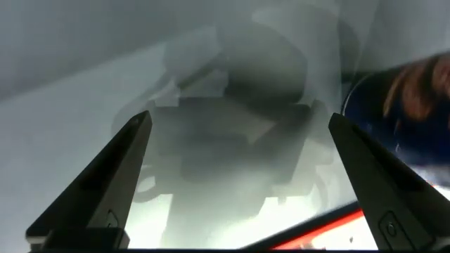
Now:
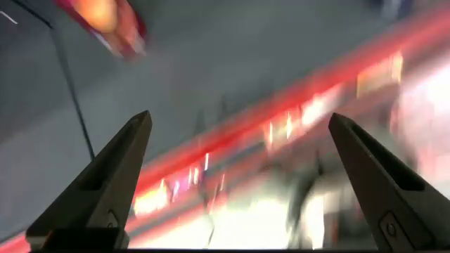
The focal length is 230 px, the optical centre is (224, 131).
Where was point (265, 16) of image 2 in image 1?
[154, 98]
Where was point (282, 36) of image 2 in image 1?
[183, 157]
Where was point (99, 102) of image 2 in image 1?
out of view
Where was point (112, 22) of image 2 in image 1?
out of view
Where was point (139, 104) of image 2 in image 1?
out of view
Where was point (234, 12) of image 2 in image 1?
[85, 70]
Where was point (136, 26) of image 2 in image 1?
out of view
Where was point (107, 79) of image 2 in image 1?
out of view
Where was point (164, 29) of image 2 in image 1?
out of view
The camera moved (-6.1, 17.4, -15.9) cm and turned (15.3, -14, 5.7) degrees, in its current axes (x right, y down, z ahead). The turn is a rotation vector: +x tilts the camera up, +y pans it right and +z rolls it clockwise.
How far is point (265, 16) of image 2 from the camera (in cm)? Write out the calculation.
Match in image 1: (154, 98)
Lens distortion: small
Without the rotation = (154, 98) rotated by (-15.3, 14, -5.7) degrees = (213, 164)
Disparity in y = 164 − 16 = 148 px
Pixels from centre = 164 − 131 = 33 px
Depth = (focal length × move down − pixels from centre × move ahead) / disparity = (230 × 17.4 − 33 × (-15.9)) / 148 = (4002 − (-524.7)) / 148 = 4526.7 / 148 = 30.6 cm
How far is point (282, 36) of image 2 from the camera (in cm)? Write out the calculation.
Match in image 1: (183, 157)
Lens distortion: small
Without the rotation = (183, 157) rotated by (-15.3, 14, -5.7) degrees = (245, 224)
Disparity in y = 224 − 36 = 188 px
Pixels from centre = 224 − 131 = 93 px
Depth = (focal length × move down − pixels from centre × move ahead) / disparity = (230 × 17.4 − 93 × (-15.9)) / 188 = (4002 − (-1478.7)) / 188 = 5480.7 / 188 = 29.2 cm
